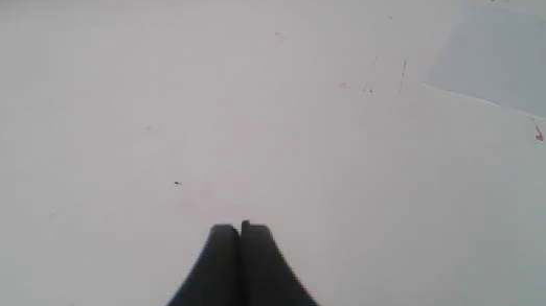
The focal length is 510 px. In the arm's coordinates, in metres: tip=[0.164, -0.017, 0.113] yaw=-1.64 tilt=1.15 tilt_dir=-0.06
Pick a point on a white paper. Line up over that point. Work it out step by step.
White paper: pixel (510, 60)
Where the gripper would land: below the picture
Offset right in the picture: about 0.183 m
Offset up in the picture: about 0.218 m
Picture right, in the arm's axes = (cos(yaw), sin(yaw)) = (cos(-1.64), sin(-1.64)) = (-0.069, -0.998)
Picture up, in the arm's axes = (-sin(yaw), cos(yaw)) = (0.998, -0.069)
Move = offset right * picture right + offset up * picture up = 0.183 * (-0.069, -0.998) + 0.218 * (0.998, -0.069) = (0.205, -0.198) m
Goal = tip + move = (0.164, -0.017) + (0.205, -0.198) = (0.369, -0.215) m
Distance to move = sqrt(0.205^2 + (-0.198)^2) = 0.285 m
Already lined up (within 0.02 m)? 0.285 >= 0.02, so no
